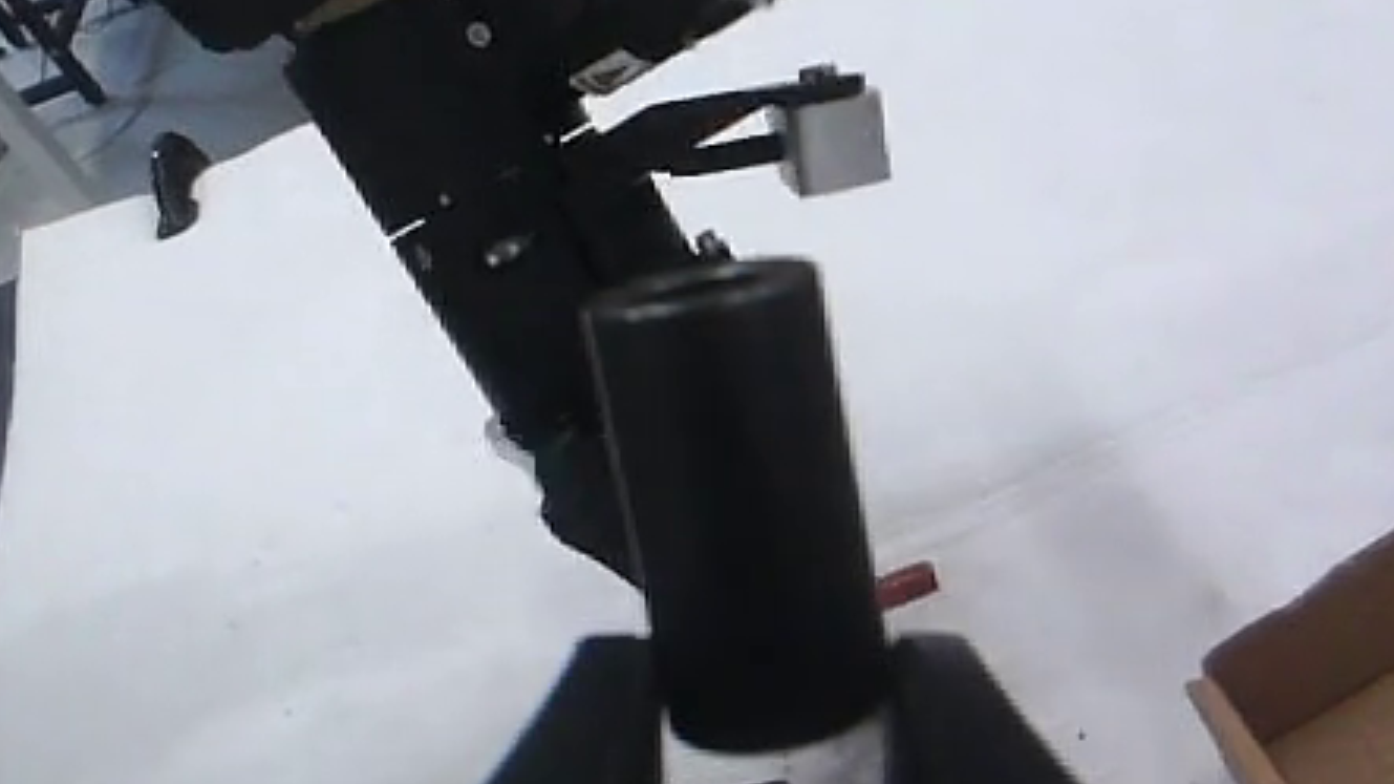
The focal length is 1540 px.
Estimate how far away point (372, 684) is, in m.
0.497
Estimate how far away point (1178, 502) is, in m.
0.439
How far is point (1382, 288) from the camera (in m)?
0.469
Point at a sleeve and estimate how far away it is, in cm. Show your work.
Location: (734, 502)
Edge pixels: (695, 264), (782, 748)
Span in pixels = √((782 − 695)² + (748 − 264)²) = 492 px
Real span ≈ 3.6 cm
Distance from the camera = focal length × real span / span in pixels = 1540 × 3.6 / 492 = 11.3 cm
